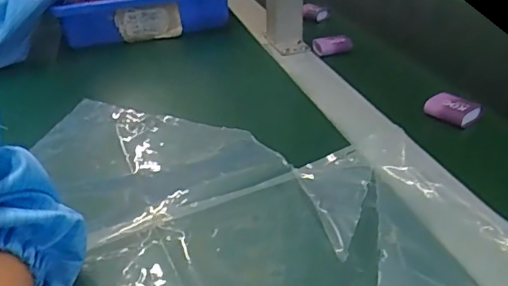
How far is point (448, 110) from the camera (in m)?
0.470
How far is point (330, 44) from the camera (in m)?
0.631
